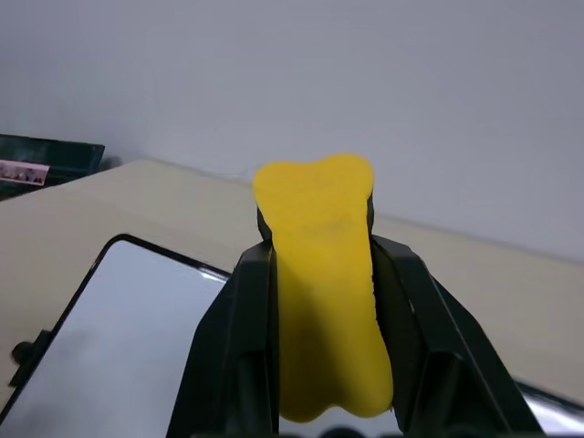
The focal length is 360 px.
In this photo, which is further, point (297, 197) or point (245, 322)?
point (297, 197)

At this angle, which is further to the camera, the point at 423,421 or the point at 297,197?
the point at 297,197

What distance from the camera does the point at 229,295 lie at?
73 millimetres

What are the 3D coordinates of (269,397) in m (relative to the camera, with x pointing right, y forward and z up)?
(-0.003, 0.063, -0.032)

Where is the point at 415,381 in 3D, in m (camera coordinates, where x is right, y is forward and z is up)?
(0.023, 0.064, -0.029)

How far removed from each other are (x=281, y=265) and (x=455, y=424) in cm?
4.6

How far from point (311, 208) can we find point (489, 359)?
0.051m

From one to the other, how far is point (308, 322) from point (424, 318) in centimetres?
2.6

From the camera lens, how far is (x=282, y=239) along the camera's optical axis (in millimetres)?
90

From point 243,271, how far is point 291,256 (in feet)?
0.048

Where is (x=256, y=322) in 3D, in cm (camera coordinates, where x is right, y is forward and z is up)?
(-0.5, 6.3, -1.8)

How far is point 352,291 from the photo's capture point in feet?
0.266

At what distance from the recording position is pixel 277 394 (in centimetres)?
6.8

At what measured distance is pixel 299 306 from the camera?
8.1 centimetres

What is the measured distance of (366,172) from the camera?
10.2cm

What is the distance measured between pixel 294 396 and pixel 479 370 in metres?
0.038

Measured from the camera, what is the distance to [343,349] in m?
0.078

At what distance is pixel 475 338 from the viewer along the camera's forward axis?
0.206ft

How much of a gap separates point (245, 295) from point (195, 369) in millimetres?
16

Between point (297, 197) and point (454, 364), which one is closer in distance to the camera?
point (454, 364)

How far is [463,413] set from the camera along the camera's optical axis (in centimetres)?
6.0
